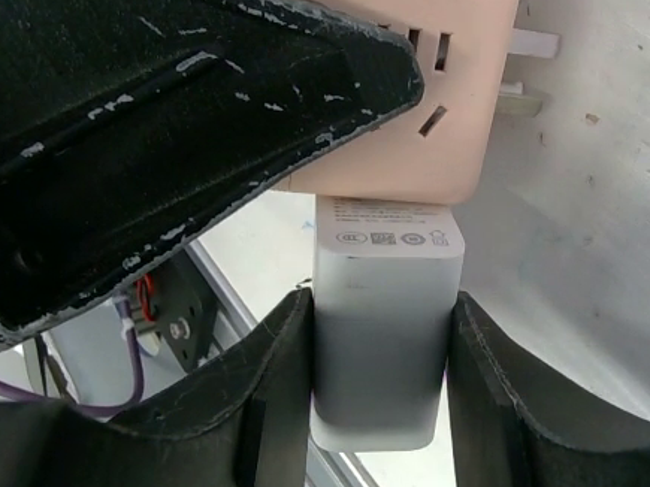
Work out whether the spot at 130,293 or the spot at 339,160 is the more distant one.

the spot at 130,293

What's the distance to the spot at 366,106 from the camera position?

0.10 meters

What's the depth to the spot at 121,133?

0.09 meters

Which is farther from the spot the photo was taken from, the spot at 598,353 or the spot at 437,356?

the spot at 598,353

Is the spot at 453,135 at less than 0.06 meters from the camera?

no

distance the spot at 339,160 and the spot at 598,353

0.09 meters

From the spot at 366,106, how far is the spot at 130,293?

0.37 meters

